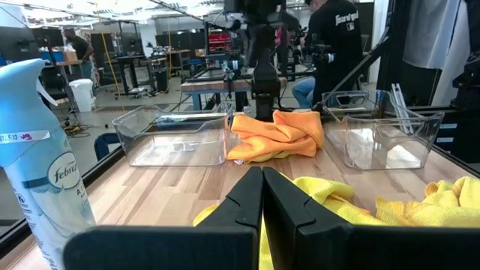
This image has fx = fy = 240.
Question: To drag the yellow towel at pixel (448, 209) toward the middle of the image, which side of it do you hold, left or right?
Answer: left

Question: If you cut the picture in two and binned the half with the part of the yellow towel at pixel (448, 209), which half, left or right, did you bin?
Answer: right

